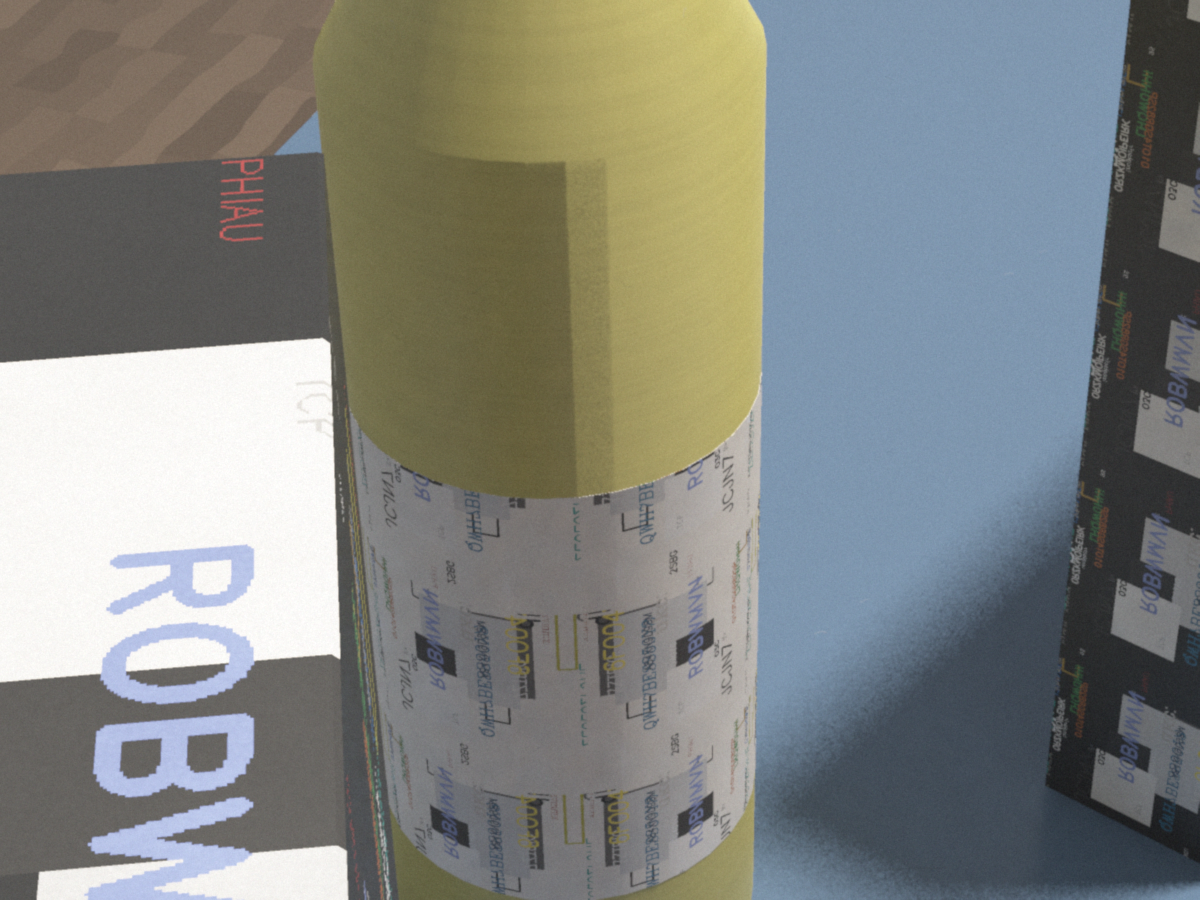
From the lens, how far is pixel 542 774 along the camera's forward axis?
0.566 metres

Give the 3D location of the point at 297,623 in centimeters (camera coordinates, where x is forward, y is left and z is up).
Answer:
(27.3, 3.2, -1.8)

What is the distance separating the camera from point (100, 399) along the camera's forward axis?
0.306 m

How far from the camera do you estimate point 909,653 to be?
71.4 centimetres

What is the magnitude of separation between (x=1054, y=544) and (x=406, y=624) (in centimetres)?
25.6

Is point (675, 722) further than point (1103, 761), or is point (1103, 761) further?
point (1103, 761)

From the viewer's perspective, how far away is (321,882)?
0.244m

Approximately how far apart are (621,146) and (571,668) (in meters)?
0.124

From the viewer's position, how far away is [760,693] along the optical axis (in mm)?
703

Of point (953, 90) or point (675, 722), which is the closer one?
point (675, 722)

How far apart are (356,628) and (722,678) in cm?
25.1

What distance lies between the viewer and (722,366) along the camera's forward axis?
1.714 ft

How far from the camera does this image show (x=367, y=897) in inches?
11.56

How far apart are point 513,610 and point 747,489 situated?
2.22 inches

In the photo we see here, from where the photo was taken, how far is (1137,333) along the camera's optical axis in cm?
57.8

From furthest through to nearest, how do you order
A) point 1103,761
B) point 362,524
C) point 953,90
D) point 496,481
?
point 953,90, point 1103,761, point 362,524, point 496,481

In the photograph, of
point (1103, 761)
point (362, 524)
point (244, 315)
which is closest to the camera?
point (244, 315)

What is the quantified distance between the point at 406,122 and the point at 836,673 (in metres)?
0.277

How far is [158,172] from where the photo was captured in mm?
347

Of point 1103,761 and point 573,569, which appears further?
point 1103,761

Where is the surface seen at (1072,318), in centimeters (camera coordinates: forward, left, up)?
(84.1, -15.1, 4.2)

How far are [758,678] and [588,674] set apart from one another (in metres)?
0.165

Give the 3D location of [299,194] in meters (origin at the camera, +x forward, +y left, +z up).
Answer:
(0.342, 0.039, 0.033)
